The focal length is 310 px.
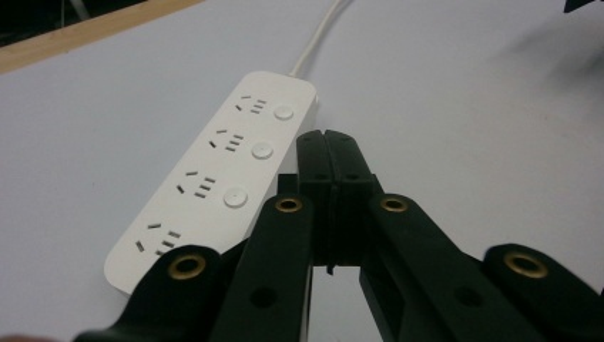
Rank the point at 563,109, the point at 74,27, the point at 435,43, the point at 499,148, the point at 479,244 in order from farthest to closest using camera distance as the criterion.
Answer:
the point at 74,27
the point at 435,43
the point at 563,109
the point at 499,148
the point at 479,244

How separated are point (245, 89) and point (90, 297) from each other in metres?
0.185

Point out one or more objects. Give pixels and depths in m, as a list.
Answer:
- power strip [214, 171]: 0.210 m

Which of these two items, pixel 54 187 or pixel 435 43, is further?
pixel 435 43

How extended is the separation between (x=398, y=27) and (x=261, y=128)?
0.268 meters

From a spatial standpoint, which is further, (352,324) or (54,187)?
(54,187)

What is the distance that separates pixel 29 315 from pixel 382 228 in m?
0.225

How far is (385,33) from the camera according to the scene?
38.4cm

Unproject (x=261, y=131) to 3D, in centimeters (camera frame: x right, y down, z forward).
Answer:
(-3.1, -3.0, 23.4)

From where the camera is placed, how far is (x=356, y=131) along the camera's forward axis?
0.918ft

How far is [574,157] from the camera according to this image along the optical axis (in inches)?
10.40

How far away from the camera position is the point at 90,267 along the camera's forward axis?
0.200 metres

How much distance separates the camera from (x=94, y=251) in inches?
8.14

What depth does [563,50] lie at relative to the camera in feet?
1.201

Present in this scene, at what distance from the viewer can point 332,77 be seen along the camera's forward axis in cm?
32.8

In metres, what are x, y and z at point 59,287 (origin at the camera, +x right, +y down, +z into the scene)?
(-0.153, 0.073, 0.193)

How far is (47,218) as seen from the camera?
0.221 metres

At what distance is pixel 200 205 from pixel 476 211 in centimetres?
19.8
